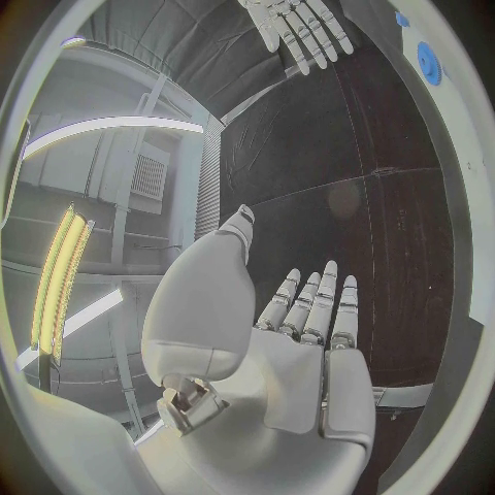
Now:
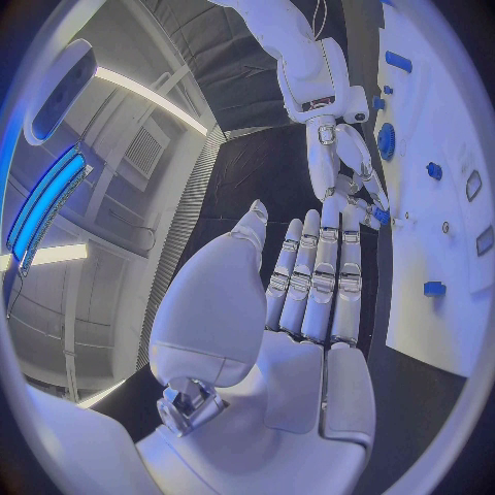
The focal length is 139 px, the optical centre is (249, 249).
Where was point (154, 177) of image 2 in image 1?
[166, 196]
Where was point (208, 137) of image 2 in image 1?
[206, 132]
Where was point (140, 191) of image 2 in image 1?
[157, 214]
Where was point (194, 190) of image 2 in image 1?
[207, 191]
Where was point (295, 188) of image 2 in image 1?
[316, 143]
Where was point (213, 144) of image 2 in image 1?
[213, 137]
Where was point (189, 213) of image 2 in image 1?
[209, 216]
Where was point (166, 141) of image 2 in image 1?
[167, 157]
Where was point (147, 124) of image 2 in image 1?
[143, 149]
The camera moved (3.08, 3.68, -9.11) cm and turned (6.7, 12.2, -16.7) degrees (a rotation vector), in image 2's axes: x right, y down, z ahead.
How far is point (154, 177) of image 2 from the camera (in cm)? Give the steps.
In image 1: (166, 196)
Lens distortion: too large to triangulate
Depth by eye ≈ 189.6 cm
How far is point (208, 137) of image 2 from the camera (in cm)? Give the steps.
In image 1: (206, 132)
Lens distortion: too large to triangulate
Depth by eye ≈ 181.5 cm
